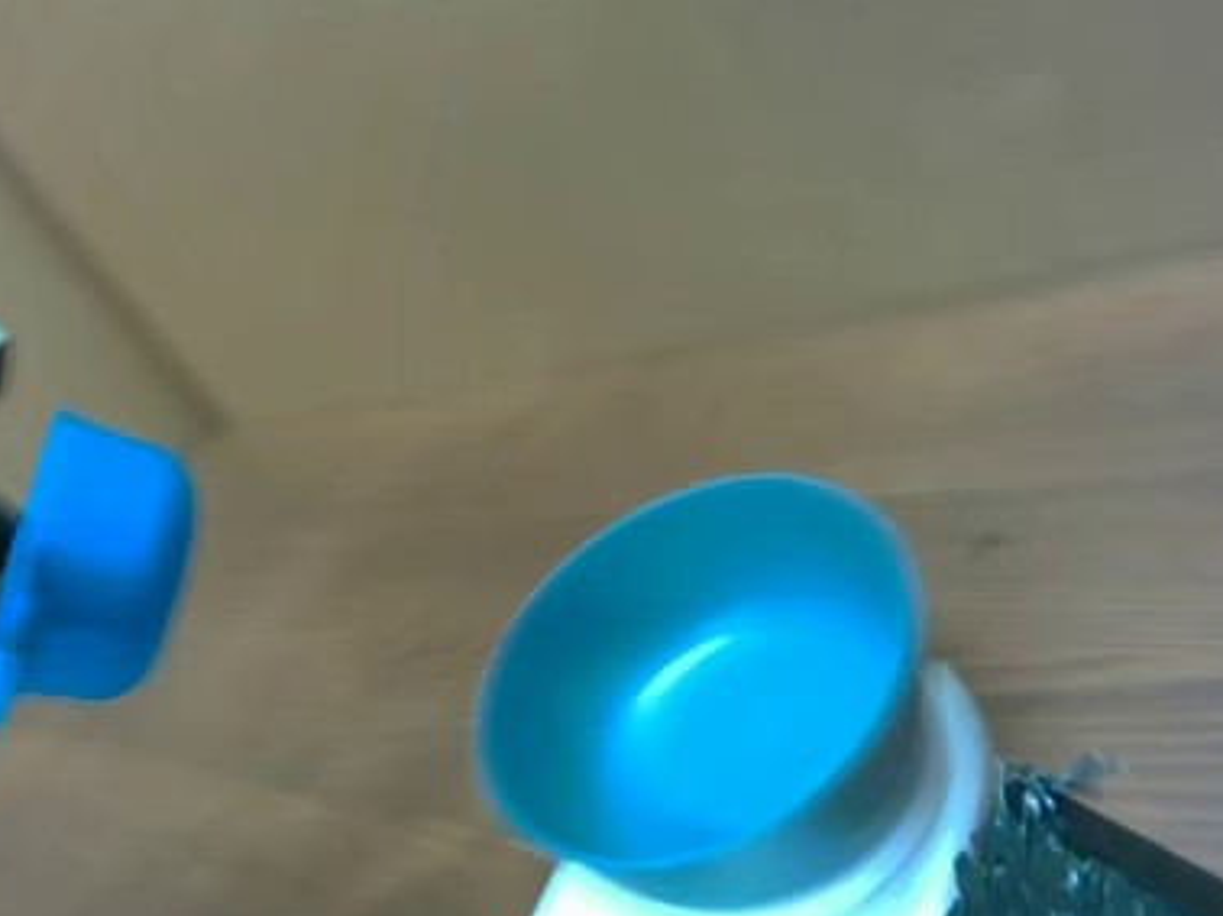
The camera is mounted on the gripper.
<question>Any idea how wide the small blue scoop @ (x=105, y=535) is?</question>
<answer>0.048 metres</answer>
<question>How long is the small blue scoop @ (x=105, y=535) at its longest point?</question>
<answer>0.079 metres</answer>
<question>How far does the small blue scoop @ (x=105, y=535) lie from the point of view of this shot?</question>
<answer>0.306 metres</answer>
